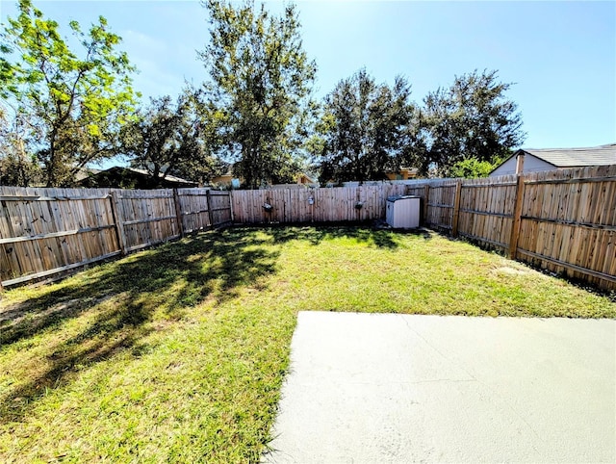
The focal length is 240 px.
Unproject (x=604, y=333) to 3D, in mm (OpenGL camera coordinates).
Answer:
(3013, -1030, -2445)

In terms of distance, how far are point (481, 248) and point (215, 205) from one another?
357 inches

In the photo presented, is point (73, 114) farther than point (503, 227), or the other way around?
point (73, 114)

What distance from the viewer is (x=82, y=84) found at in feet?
27.9

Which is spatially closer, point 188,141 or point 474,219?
point 474,219

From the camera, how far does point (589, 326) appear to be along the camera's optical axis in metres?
2.57

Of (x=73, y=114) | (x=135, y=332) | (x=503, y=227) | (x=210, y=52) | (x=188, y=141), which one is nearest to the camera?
(x=135, y=332)

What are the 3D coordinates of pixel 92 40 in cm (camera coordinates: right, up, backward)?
(-732, 650, -820)

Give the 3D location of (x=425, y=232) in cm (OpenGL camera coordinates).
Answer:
(383, -2, -784)

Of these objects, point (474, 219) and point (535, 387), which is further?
point (474, 219)

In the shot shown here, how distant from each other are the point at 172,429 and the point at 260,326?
1.23m

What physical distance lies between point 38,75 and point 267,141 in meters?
8.01

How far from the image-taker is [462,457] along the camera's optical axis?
4.42 ft

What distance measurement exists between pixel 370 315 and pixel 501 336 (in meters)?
1.31

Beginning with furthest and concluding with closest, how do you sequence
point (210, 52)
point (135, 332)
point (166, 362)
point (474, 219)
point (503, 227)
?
point (210, 52) > point (474, 219) > point (503, 227) > point (135, 332) > point (166, 362)

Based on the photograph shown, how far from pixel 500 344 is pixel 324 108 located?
52.7ft

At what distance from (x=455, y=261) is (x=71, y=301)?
6.47 metres

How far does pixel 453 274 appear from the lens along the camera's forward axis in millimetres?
4078

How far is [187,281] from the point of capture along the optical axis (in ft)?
13.4

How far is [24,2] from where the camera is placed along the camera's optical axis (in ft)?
23.5

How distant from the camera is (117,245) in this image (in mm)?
5555

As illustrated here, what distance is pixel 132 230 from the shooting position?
5973 millimetres

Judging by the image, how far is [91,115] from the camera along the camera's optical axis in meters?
9.00
